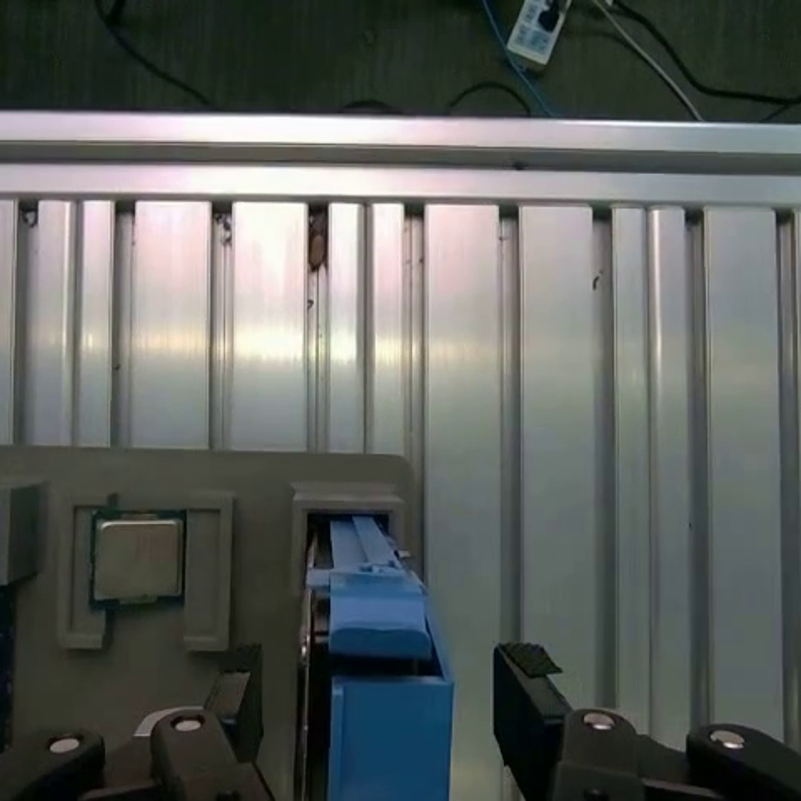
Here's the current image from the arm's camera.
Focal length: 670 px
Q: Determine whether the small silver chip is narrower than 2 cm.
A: No
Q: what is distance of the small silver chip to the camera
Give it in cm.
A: 25.1 cm
